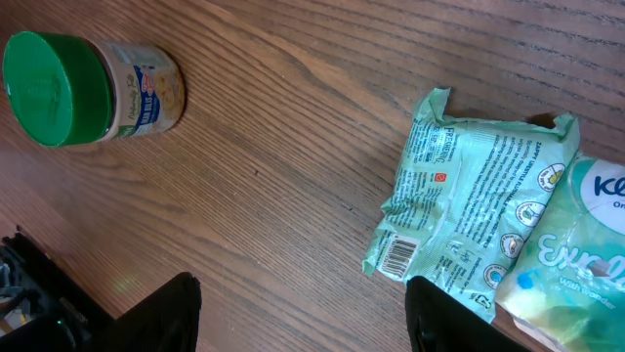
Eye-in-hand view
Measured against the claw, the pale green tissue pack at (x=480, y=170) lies right.
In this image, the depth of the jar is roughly eighteen centimetres.
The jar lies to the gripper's left.
